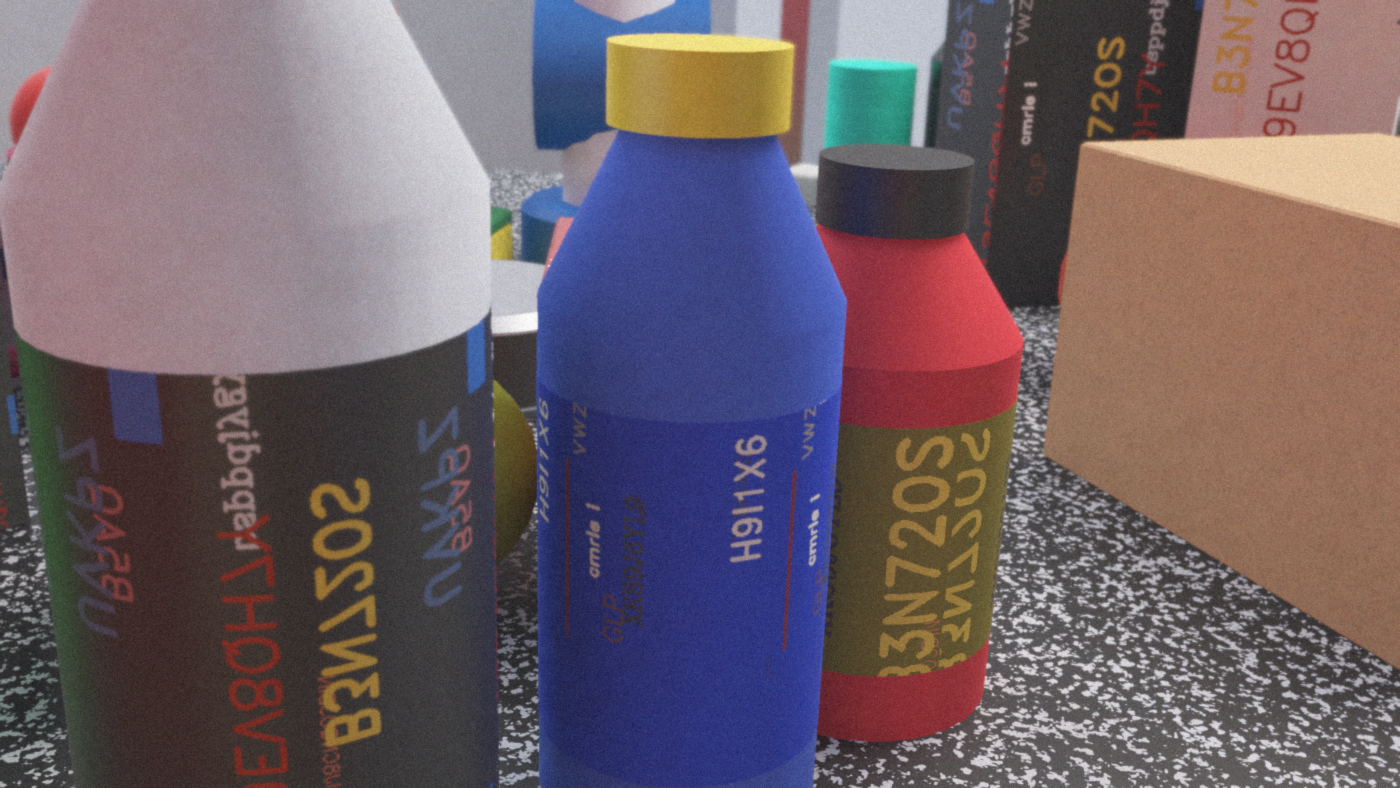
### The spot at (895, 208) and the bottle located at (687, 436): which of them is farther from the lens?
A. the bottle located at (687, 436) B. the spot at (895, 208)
B. the spot at (895, 208)

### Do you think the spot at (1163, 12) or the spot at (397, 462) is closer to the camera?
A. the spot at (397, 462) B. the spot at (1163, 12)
A. the spot at (397, 462)

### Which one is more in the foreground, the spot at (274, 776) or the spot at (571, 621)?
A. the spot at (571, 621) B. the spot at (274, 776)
B. the spot at (274, 776)

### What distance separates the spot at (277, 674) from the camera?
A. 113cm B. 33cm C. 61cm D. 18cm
D. 18cm

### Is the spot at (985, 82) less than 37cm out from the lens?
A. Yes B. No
B. No

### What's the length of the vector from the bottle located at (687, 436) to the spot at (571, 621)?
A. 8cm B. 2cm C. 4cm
C. 4cm

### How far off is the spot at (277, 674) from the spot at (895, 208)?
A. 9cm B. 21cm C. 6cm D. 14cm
D. 14cm

